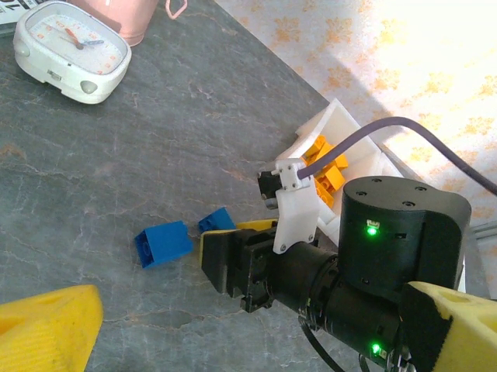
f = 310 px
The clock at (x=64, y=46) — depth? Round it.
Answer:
about 29 centimeters
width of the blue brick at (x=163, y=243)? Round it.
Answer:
about 3 centimeters
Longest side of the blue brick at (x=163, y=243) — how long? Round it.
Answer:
about 5 centimeters
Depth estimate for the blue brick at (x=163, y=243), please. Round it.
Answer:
about 28 centimeters
